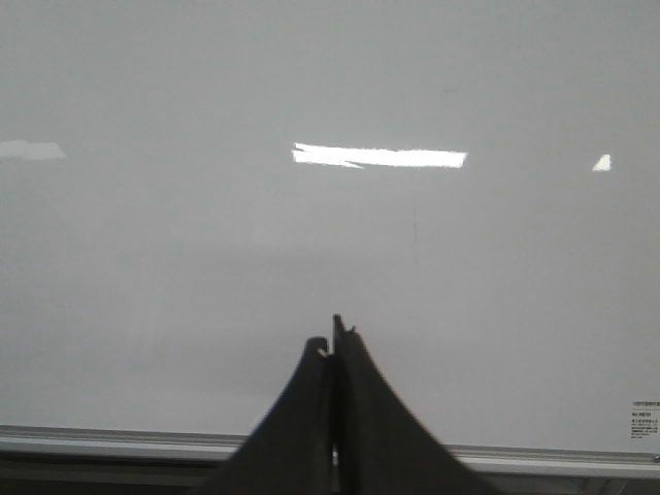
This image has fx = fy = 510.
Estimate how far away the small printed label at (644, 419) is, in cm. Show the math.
Real span ≈ 2.9 cm
Opposite edges: (644, 401), (644, 438)
Span in the image = 438 - 401 = 37 px
Depth = focal length * real span / span in the image = 510 * 2.9 / 37 = 40.0 cm
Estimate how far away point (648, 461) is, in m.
0.38
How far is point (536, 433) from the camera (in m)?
0.38
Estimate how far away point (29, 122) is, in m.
0.36
